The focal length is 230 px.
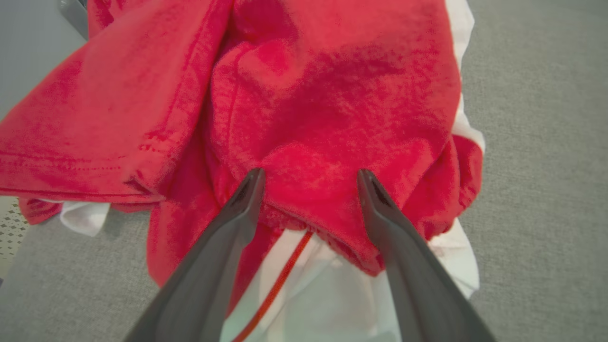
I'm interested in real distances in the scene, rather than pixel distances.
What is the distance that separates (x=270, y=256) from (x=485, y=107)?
0.171 m

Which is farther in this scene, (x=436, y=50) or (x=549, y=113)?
(x=549, y=113)

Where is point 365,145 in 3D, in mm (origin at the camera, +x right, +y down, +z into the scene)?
(27, -8, 102)

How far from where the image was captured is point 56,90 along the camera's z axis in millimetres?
110

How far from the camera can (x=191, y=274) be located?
6.1cm

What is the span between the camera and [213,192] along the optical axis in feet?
0.340

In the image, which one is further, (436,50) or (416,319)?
(436,50)

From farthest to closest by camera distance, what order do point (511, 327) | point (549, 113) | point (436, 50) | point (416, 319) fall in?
point (549, 113) > point (511, 327) > point (436, 50) > point (416, 319)

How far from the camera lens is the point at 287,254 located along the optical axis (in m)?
0.106

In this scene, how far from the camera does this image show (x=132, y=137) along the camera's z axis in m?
0.100

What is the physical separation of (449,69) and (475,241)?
9.5 centimetres

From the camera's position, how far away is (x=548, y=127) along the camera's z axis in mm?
151

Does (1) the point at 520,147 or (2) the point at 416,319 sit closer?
(2) the point at 416,319

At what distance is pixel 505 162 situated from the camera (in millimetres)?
141

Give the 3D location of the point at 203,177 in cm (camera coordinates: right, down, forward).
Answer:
(-4.4, 0.6, 10.1)

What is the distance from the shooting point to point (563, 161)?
140 mm

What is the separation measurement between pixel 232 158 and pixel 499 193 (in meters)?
0.151

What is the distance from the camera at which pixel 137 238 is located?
0.132 m

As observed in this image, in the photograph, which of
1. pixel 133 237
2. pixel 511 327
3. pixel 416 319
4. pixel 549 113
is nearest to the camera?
pixel 416 319

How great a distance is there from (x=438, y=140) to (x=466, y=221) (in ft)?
0.208

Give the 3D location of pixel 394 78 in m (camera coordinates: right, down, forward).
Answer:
(0.035, -0.033, 0.090)

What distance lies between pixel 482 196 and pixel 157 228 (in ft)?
0.559
